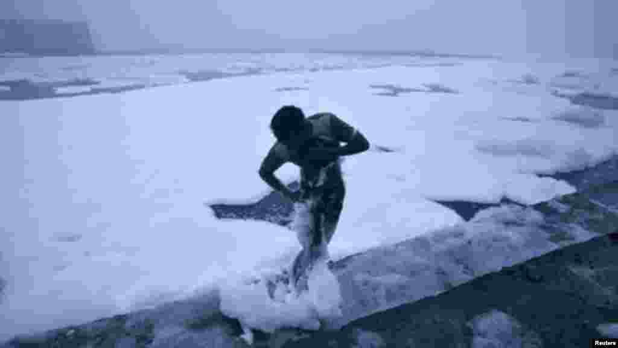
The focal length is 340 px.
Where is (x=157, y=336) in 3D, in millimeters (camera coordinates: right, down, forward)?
(-1106, 1190, 2455)

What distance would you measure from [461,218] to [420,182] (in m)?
1.18

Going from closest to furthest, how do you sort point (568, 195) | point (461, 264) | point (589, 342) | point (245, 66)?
point (589, 342) → point (461, 264) → point (568, 195) → point (245, 66)

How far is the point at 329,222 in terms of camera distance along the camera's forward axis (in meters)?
2.50

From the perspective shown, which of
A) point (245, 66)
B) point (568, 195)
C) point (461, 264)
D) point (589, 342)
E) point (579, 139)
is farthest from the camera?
point (245, 66)

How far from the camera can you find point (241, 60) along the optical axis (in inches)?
982

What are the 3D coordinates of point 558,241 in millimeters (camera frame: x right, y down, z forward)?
(2562, 691, 3445)

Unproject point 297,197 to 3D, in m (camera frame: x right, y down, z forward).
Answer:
(-0.09, 0.17, 2.45)

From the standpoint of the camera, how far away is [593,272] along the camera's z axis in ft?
10.0

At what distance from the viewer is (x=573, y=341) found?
7.89ft

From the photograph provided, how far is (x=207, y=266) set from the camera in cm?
354

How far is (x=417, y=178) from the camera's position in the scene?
565 cm

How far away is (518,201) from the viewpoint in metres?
4.82

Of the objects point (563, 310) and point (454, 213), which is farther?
point (454, 213)

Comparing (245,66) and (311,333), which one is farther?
(245,66)

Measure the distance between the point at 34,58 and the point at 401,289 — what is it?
91.5 feet

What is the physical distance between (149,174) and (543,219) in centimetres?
587

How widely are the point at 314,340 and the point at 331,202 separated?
3.29ft

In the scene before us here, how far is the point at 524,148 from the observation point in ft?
22.2

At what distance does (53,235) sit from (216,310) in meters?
2.78

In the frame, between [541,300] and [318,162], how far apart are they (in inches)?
88.2

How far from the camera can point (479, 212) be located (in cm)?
457

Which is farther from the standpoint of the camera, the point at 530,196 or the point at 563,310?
the point at 530,196
